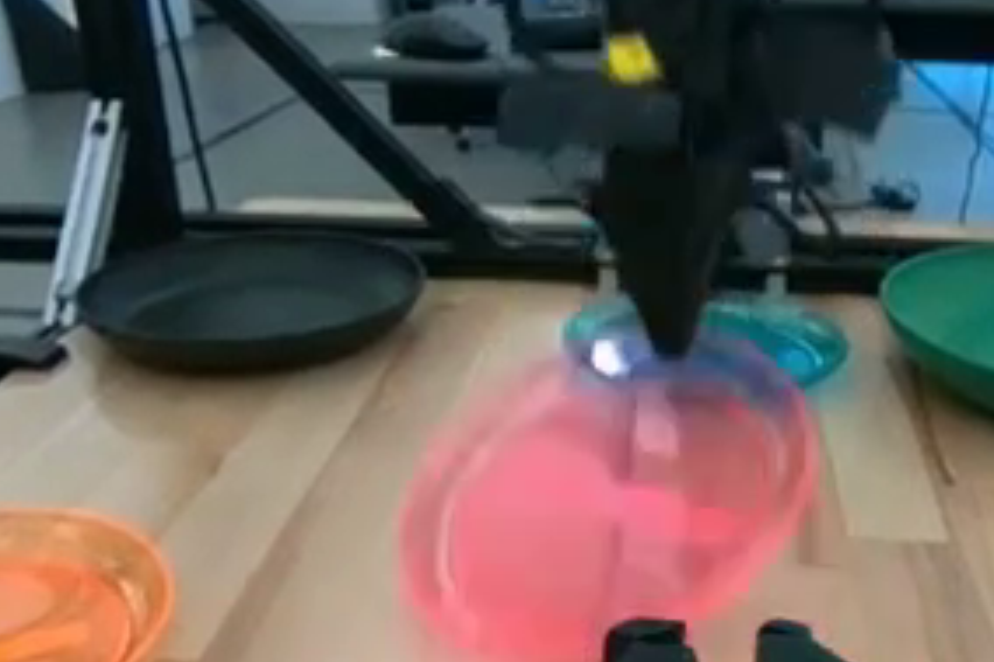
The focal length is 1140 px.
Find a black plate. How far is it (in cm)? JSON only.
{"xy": [243, 302], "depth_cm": 67.4}
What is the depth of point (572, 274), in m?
0.751
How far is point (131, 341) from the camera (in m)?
0.598
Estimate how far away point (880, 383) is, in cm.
61.1
